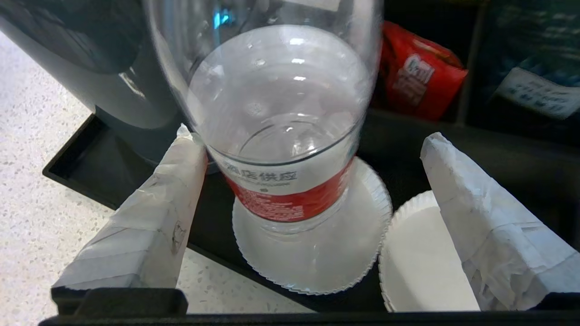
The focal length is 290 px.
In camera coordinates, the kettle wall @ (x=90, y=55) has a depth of 12.9cm.
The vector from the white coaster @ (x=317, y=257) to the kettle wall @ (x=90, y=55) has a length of 15.9cm.
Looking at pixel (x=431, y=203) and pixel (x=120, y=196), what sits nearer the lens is pixel (x=431, y=203).
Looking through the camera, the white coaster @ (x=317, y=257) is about 18.1cm away.
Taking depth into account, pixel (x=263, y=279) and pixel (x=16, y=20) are 17.4cm apart.
